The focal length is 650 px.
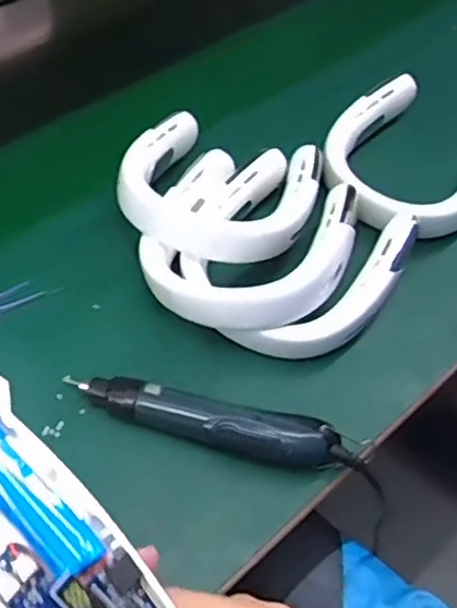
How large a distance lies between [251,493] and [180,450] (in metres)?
0.067

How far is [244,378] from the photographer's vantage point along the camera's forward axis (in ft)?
2.037

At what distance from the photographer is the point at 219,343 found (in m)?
0.614

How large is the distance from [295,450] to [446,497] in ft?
3.580

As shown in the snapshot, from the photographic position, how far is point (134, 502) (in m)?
0.548

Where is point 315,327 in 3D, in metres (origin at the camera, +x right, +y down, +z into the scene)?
(0.085, 0.022, 0.640)

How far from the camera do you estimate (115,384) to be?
55.2 centimetres

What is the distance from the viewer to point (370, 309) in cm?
61.5

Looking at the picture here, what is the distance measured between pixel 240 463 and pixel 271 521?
2.04 inches

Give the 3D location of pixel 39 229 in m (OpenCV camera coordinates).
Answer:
(-0.198, -0.079, 0.682)

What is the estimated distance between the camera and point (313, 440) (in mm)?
519

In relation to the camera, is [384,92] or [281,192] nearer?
[281,192]

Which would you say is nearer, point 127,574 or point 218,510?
point 127,574

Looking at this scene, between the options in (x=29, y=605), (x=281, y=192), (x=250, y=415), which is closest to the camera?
(x=29, y=605)

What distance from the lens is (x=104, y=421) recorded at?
55.7 centimetres

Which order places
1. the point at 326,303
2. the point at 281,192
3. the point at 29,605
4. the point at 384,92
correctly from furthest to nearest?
the point at 384,92, the point at 281,192, the point at 326,303, the point at 29,605

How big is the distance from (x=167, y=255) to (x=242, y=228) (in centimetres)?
8.0

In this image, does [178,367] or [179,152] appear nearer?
[178,367]

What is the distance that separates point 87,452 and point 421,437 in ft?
3.711

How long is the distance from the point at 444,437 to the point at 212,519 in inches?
43.27

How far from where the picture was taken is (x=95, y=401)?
55.9 cm

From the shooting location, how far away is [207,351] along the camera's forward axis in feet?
2.020

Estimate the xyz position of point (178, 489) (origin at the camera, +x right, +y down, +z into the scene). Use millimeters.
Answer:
(-42, 153, 546)
